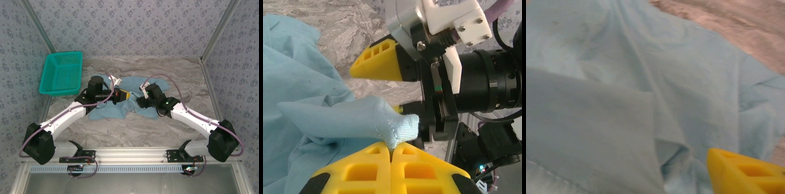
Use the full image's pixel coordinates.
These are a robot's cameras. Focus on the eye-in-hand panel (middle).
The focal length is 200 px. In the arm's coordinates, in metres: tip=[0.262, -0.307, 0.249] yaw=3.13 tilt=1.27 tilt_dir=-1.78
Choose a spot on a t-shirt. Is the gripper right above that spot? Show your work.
T-shirt: pixel (286, 90)
Going straight down, the gripper lands at: (390, 153)
Gap right in the image ≈ -0.066 m
Gap up in the image ≈ 0.159 m
Image right, in the arm's axes = (cos(yaw), sin(yaw)) = (cos(3.13), sin(3.13)) = (-1.000, 0.012)
Image up, in the arm's axes = (-sin(yaw), cos(yaw)) = (-0.012, -1.000)
Move = gap right × image right + gap up × image up = -0.066 × (-1.000, 0.012) + 0.159 × (-0.012, -1.000) = (0.064, -0.160) m
New position = tip + move = (0.262, -0.307) + (0.064, -0.160) = (0.326, -0.467) m
Length of the move = √(0.064² + (-0.160)²) = 0.172 m
Lined up (within 0.02 m)? 0.172 ≥ 0.02, so no
